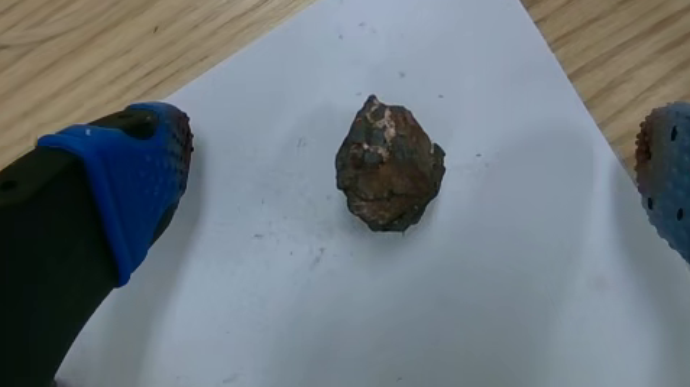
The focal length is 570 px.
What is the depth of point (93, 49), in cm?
12.3
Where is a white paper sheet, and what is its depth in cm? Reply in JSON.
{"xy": [530, 331], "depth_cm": 12.8}
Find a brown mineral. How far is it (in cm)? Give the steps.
Pixel: (388, 162)
Edges: (355, 215), (417, 124)
Span in pixels = √((417 - 355)² + (215 - 124)²) = 110 px
Physical span ≈ 2.1 cm
Distance from the camera = focal length · physical span / span in pixels = 570 · 2.1 / 110 = 10.9 cm
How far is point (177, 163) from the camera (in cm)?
10.6
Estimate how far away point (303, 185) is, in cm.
12.5
